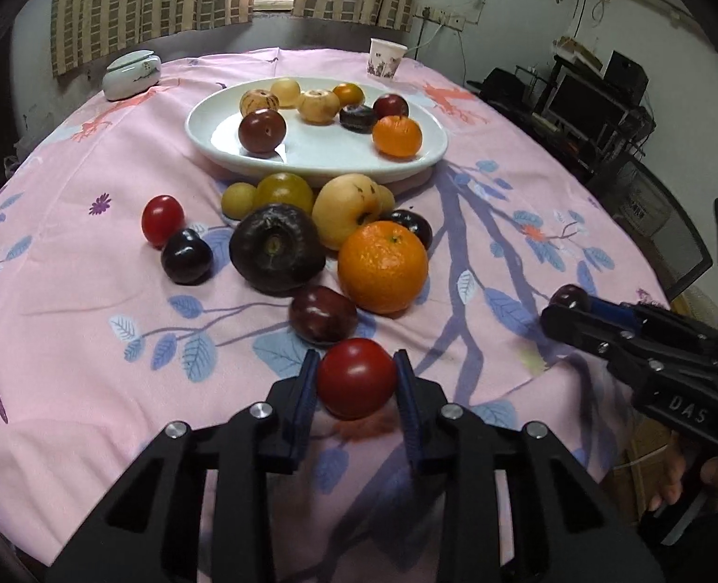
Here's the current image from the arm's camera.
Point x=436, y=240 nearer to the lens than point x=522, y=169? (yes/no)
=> yes
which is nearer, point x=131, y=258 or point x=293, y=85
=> point x=131, y=258
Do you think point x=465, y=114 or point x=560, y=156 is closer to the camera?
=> point x=465, y=114
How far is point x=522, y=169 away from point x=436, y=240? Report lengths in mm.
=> 223 millimetres
